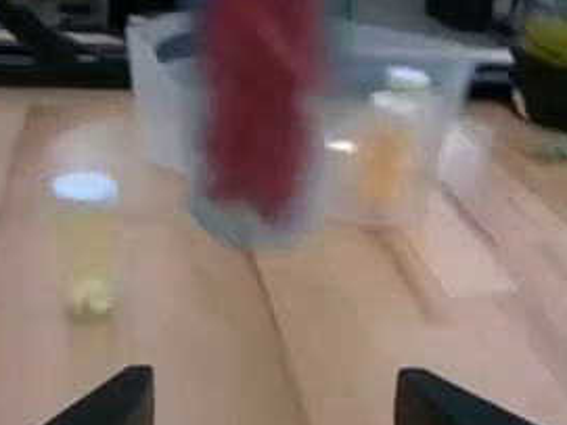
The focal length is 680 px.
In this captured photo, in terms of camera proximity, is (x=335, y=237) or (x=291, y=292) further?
(x=335, y=237)

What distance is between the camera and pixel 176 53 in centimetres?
46.1

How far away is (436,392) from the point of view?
9.5 cm

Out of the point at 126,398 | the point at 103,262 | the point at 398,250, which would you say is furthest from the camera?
the point at 398,250

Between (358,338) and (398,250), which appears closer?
(358,338)

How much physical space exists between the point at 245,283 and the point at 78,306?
0.084 metres

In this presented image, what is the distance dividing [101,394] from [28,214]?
1.011 ft

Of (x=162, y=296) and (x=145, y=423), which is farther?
(x=162, y=296)

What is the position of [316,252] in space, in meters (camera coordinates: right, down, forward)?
(0.017, 0.022, 0.373)

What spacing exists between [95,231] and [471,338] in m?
0.179

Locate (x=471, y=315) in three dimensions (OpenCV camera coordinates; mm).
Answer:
(91, 50, 338)

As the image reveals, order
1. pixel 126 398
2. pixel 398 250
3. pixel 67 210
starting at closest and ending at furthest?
pixel 126 398 < pixel 67 210 < pixel 398 250

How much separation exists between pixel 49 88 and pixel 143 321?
330mm

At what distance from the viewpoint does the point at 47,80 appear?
1.833 ft

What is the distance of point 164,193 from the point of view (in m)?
0.414

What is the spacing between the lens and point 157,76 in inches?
16.41

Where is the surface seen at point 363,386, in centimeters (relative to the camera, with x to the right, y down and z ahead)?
(3.3, 7.2, 28.0)

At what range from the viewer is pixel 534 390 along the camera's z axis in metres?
0.292

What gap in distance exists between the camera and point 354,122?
0.376 m

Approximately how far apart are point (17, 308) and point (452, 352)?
0.197 meters

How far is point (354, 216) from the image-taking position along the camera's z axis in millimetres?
406

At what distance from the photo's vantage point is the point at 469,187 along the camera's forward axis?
478 millimetres

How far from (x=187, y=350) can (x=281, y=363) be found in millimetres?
41
